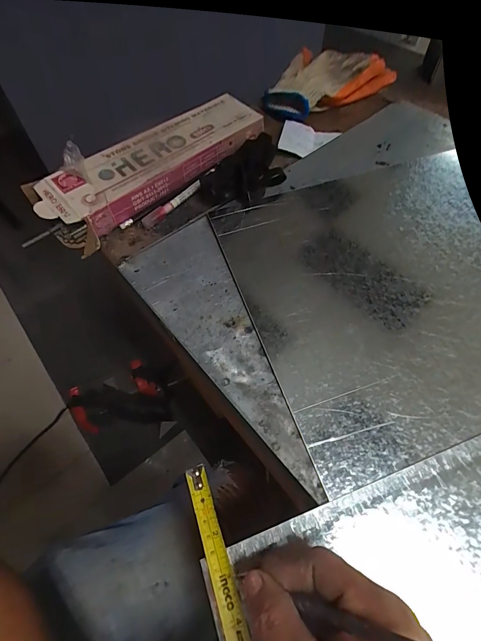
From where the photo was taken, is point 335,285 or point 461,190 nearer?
point 335,285

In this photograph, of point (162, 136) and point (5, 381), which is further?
point (5, 381)

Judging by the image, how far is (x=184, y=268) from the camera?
37.1 centimetres

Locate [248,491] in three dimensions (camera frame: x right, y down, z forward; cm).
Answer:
(1.0, 21.6, 40.5)

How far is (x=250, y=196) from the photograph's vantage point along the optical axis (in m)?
0.419

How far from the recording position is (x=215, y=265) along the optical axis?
0.373m

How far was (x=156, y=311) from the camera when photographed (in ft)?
1.122

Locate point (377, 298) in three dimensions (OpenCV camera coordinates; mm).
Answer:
(144, -23, 338)

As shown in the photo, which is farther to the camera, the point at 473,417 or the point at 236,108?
the point at 236,108

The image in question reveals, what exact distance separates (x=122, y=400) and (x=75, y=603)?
0.569 m

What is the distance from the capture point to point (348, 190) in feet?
1.402

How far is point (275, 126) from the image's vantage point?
19.53 inches

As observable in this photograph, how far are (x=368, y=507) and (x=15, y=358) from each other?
2.111m

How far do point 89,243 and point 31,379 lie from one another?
1904mm

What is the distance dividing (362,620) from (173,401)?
3.045ft

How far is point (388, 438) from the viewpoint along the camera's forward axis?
10.39 inches

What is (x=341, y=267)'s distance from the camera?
0.360m

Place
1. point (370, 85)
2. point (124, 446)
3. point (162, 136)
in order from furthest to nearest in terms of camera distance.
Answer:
point (124, 446) → point (370, 85) → point (162, 136)

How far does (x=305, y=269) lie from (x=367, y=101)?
42.6 centimetres

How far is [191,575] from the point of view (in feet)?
1.115

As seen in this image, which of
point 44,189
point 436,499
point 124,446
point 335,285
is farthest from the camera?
point 124,446

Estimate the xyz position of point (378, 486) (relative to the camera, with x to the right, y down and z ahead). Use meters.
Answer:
(0.105, 0.126, 0.244)

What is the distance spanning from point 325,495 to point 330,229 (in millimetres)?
289
